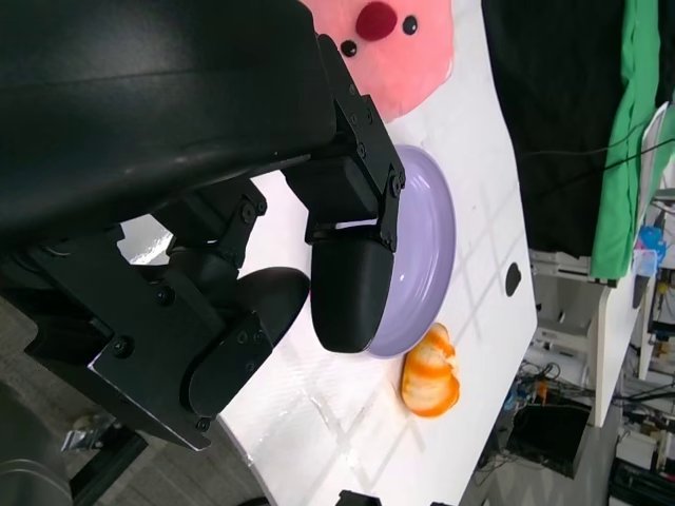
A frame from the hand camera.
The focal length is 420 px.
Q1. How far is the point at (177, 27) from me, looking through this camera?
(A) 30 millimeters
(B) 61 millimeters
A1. B

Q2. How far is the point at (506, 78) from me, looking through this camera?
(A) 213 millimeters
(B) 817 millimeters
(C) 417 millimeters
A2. B

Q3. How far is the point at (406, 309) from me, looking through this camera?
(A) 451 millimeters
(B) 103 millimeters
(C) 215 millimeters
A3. A

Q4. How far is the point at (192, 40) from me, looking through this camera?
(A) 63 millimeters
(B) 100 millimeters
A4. A

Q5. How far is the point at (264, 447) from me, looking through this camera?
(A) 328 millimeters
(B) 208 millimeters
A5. A

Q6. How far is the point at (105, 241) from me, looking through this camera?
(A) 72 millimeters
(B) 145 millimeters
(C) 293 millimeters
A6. A

